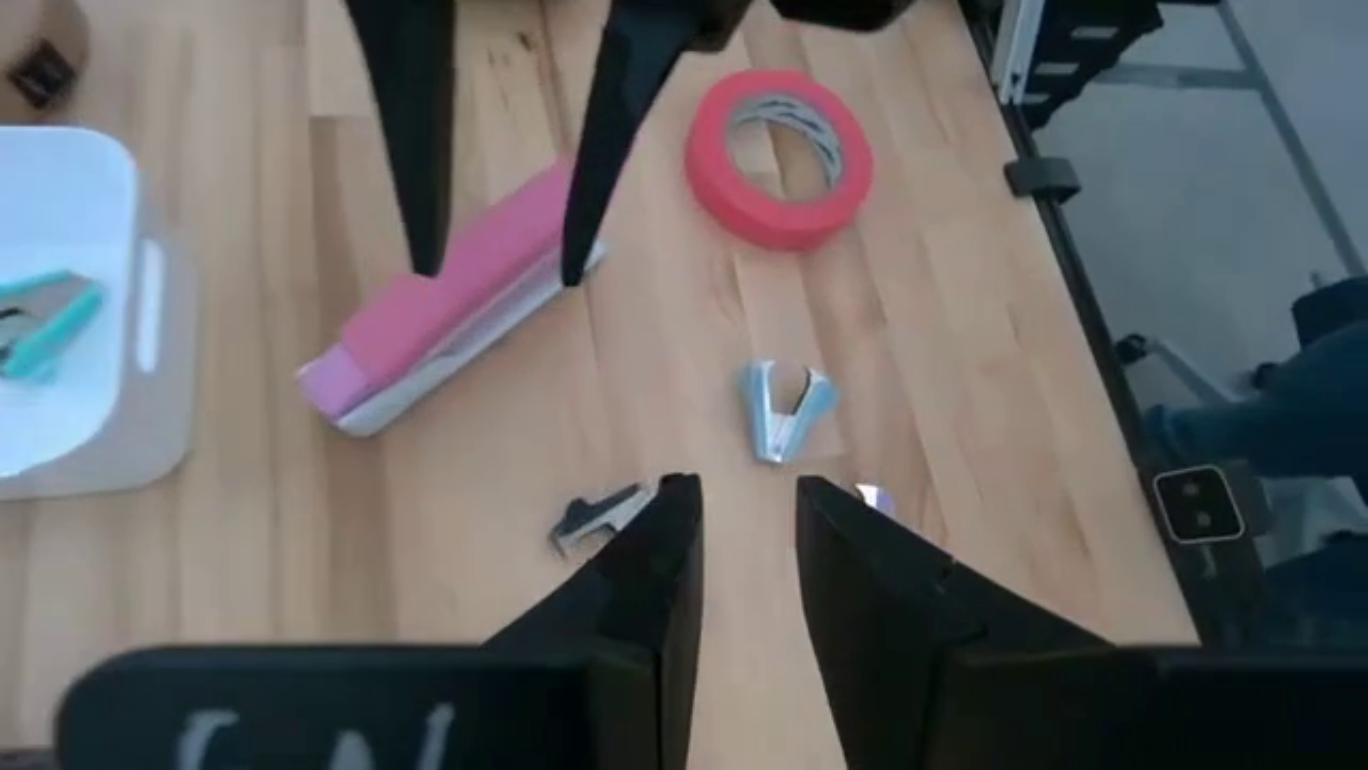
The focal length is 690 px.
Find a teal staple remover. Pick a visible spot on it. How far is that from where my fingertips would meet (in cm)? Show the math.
Where the fingertips would meet: pixel (753, 513), depth: about 11.0 cm
Teal staple remover: pixel (50, 302), depth: about 31.1 cm
Forward = object depth - fingertip depth = 31.1 - 11.0 = 20.1 cm
Right of the fingertips: about -30.1 cm
Down from the fingertips: about -6.0 cm
Straight-line distance = sqrt(forward^2 + right^2 + down^2) = sqrt(20.1^2 + (-30.1)^2 + (-6.0)^2) = 36.7 cm
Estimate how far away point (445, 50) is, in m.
0.154
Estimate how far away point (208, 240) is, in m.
0.355
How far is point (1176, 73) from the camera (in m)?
1.981
